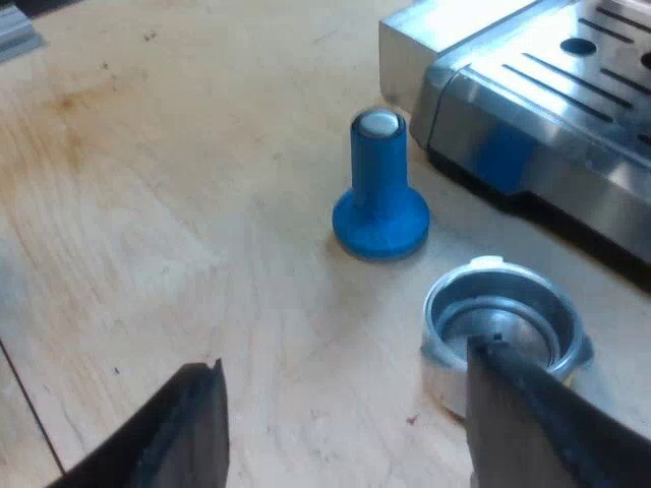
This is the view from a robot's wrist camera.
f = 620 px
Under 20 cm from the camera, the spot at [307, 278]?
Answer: no
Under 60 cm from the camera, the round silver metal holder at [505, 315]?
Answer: yes
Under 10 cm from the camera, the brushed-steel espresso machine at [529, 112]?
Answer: no
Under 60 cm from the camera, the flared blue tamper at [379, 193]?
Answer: yes
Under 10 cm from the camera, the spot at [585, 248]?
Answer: no
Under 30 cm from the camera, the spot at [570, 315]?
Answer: yes
